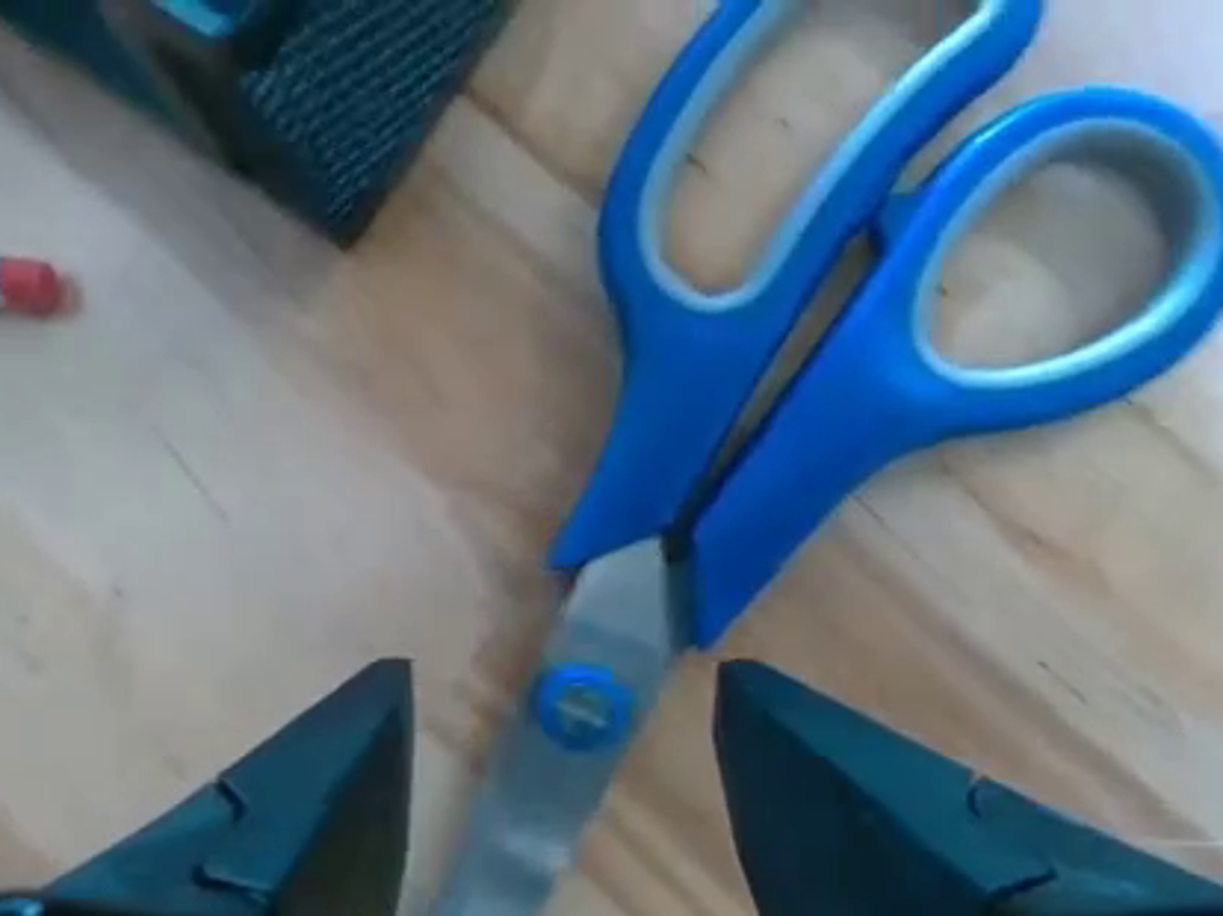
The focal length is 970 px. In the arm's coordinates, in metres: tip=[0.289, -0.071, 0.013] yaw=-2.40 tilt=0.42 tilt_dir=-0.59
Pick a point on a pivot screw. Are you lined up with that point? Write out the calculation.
Pivot screw: at (577, 704)
Going straight down, the gripper lands at: (582, 680)
Error right in the picture: about 0.000 m
Error up in the picture: about -0.003 m
Picture right, in the arm's axes = (cos(yaw), sin(yaw)) = (cos(-2.40), sin(-2.40)) = (-0.737, -0.675)
Picture up, in the arm's axes = (-sin(yaw), cos(yaw)) = (0.675, -0.737)
Move = error right * picture right + error up * picture up = 0.000 * (-0.737, -0.675) + (-0.003) * (0.675, -0.737) = (-0.002, 0.002) m
Goal = tip + move = (0.289, -0.071) + (-0.002, 0.002) = (0.287, -0.069) m
Distance to move = sqrt((-0.002)^2 + 0.002^2) = 0.003 m
Lined up (within 0.02 m)? 0.003 < 0.02, so yes
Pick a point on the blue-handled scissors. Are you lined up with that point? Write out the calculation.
Blue-handled scissors: at (878, 373)
Going straight down, the gripper lands at: (582, 680)
Error right in the picture: about 0.038 m
Error up in the picture: about 0.040 m
Picture right, in the arm's axes = (cos(yaw), sin(yaw)) = (cos(-2.40), sin(-2.40)) = (-0.737, -0.675)
Picture up, in the arm's axes = (-sin(yaw), cos(yaw)) = (0.675, -0.737)
Move = error right * picture right + error up * picture up = 0.038 * (-0.737, -0.675) + 0.040 * (0.675, -0.737) = (-0.001, -0.055) m
Goal = tip + move = (0.289, -0.071) + (-0.001, -0.055) = (0.288, -0.126) m
Distance to move = sqrt((-0.001)^2 + (-0.055)^2) = 0.055 m
Lined up (within 0.02 m)? 0.055 >= 0.02, so no
